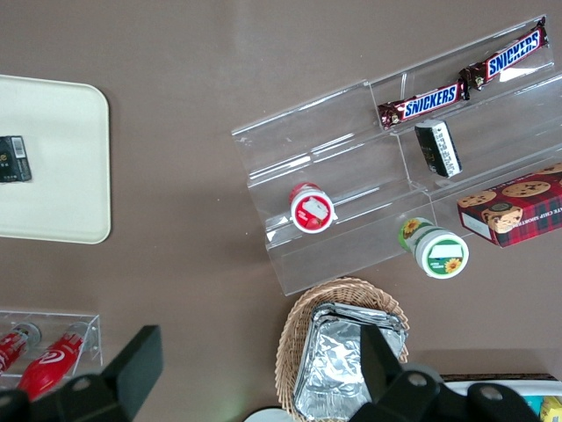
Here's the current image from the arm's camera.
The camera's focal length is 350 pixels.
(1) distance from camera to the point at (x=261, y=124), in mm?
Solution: approximately 557mm
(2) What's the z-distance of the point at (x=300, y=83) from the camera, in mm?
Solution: approximately 546mm
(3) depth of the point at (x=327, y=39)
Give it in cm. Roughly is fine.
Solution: approximately 53cm
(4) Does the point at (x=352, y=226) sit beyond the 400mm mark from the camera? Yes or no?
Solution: yes
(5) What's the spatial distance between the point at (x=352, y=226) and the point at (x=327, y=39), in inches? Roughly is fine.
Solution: approximately 12in
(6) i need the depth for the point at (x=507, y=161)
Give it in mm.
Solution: approximately 575mm
